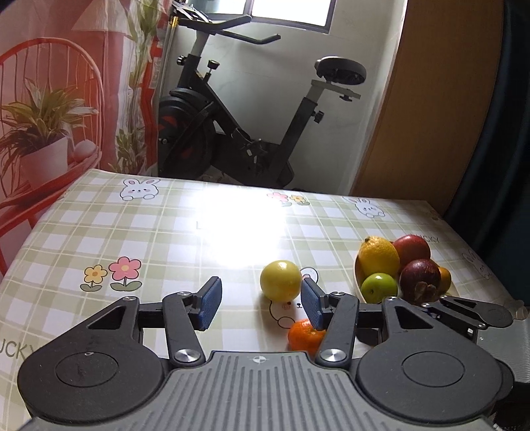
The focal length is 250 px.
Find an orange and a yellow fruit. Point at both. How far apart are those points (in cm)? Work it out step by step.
Orange: pixel (305, 338), depth ≈ 20.5 cm
Yellow fruit: pixel (281, 280), depth ≈ 24.5 cm
Gap in the image plane ≈ 5.1 cm
Depth gap = 24.5 - 20.5 = 4.0 cm
Total distance = √(gap in the image plane² + depth gap²) = √(5.1² + 4.0²) = 6.5 cm
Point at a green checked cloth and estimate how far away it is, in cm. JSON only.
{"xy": [149, 232], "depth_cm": 31.7}
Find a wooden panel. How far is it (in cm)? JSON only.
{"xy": [431, 99], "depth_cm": 47.6}
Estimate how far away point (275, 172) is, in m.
1.09
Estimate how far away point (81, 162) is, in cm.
48.7
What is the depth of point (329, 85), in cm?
82.3
